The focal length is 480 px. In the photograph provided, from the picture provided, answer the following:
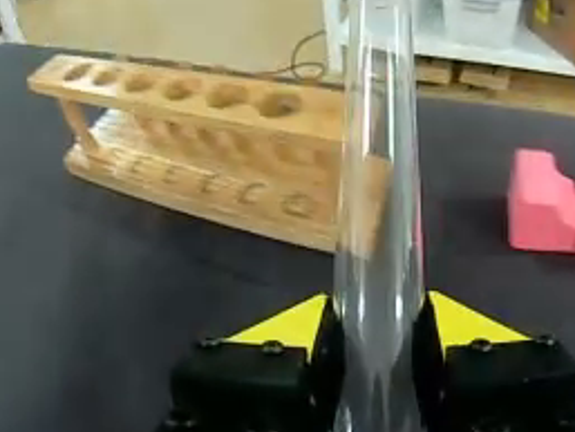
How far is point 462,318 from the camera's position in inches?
3.67

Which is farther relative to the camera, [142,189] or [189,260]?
[142,189]

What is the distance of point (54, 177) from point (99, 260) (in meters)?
0.104

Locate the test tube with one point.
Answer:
(379,189)

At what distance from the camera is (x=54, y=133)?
38.6 cm

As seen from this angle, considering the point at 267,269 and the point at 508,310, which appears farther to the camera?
the point at 267,269

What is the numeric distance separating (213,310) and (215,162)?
0.101m

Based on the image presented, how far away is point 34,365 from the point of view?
0.791ft

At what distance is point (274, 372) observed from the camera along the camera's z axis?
0.260 feet

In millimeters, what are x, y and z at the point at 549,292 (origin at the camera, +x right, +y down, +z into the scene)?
(134, 45, 220)

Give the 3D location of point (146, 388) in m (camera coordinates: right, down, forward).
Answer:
(-0.076, 0.090, 0.227)

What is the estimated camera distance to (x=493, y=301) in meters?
0.226

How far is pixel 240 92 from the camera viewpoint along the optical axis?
23.5cm

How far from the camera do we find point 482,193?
0.893 ft

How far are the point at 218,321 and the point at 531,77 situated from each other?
5.431ft

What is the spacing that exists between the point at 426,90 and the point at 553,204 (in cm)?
147.4

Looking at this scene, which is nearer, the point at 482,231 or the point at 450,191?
the point at 482,231

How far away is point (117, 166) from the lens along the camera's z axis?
12.61 inches

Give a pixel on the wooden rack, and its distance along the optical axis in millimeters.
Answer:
(209, 146), 317 millimeters
